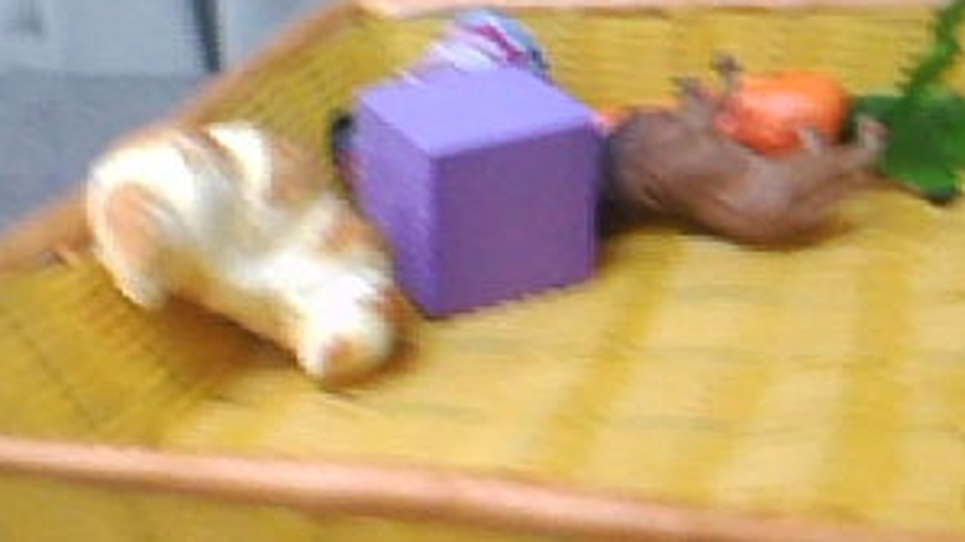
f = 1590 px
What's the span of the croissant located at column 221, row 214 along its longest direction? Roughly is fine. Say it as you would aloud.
one hundred millimetres

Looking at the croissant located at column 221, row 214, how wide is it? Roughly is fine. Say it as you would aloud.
fifty-six millimetres

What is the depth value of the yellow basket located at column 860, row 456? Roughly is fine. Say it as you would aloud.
four hundred six millimetres

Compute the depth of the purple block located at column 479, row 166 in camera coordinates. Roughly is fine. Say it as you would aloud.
four hundred eighty-one millimetres

